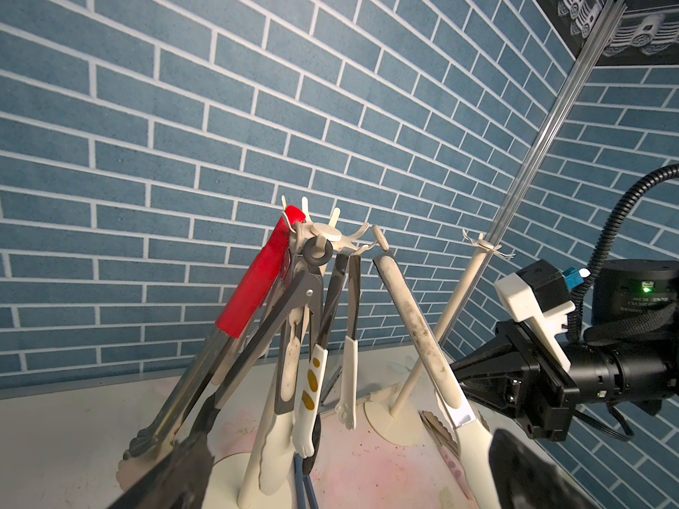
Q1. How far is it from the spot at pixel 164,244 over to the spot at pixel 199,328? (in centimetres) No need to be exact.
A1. Approximately 19 centimetres

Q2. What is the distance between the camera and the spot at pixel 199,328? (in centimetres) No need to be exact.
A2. Approximately 59 centimetres

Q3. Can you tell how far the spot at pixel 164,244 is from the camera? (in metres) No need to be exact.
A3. Approximately 0.49 metres

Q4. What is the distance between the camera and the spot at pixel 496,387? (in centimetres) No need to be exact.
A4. Approximately 26 centimetres

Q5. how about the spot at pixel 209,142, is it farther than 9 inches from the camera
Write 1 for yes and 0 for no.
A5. 1

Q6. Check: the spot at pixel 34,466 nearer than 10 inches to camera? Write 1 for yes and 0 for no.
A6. 0

